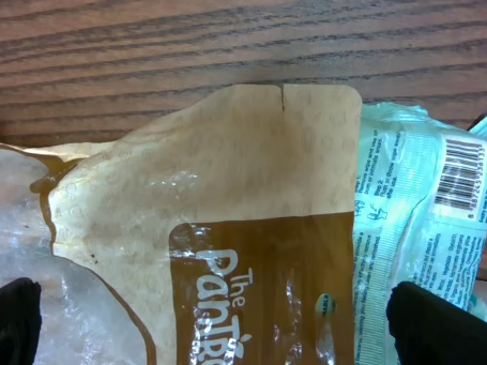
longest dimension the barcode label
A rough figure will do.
Best guess, 1 inch.
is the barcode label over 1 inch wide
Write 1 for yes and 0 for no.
0
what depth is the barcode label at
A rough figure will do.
I'd estimate 5 inches.
